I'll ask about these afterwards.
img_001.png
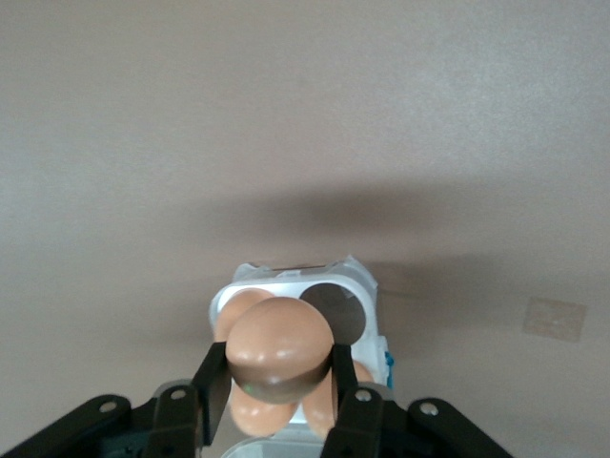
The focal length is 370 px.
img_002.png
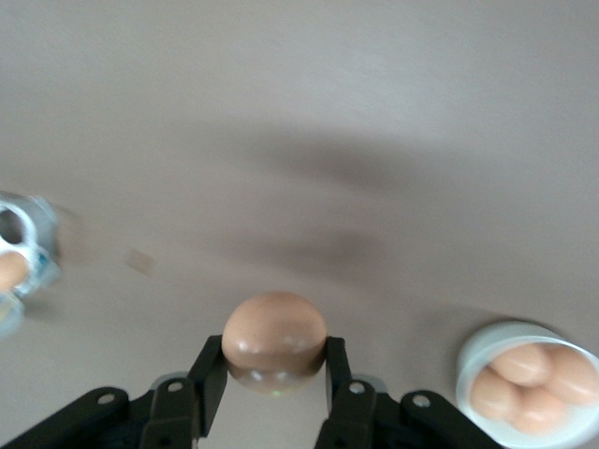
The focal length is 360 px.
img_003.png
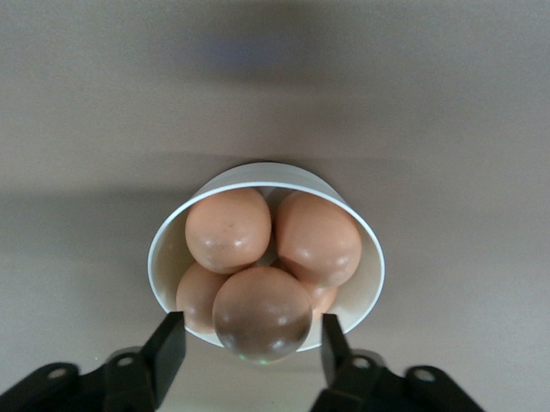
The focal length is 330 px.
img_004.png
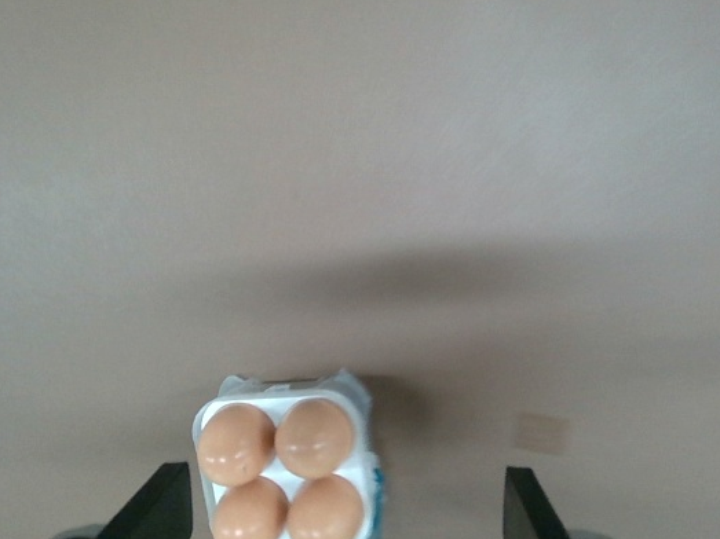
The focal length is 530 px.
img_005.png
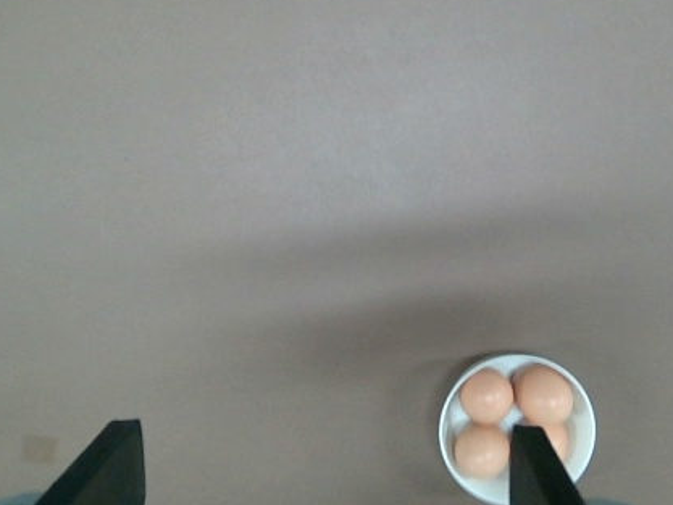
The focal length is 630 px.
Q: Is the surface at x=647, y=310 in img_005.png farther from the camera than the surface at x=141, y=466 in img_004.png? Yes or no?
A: Yes
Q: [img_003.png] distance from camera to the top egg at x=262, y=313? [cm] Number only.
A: 13.5
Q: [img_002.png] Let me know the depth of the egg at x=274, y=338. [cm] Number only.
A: 13.7
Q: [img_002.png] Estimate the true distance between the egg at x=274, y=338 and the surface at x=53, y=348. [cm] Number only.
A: 44.1
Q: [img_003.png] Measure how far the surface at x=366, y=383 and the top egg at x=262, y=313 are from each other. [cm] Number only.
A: 4.8
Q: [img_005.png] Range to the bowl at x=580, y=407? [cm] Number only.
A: 49.0
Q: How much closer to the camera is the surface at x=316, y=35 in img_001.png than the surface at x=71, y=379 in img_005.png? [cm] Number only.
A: 33.8
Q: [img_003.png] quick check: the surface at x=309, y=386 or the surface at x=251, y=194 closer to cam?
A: surface at x=251, y=194
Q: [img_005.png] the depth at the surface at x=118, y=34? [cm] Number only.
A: 51.4
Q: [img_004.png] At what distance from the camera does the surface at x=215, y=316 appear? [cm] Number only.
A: 33.6
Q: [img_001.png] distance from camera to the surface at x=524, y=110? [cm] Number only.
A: 19.5
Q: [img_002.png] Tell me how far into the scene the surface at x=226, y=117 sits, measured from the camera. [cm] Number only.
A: 33.4
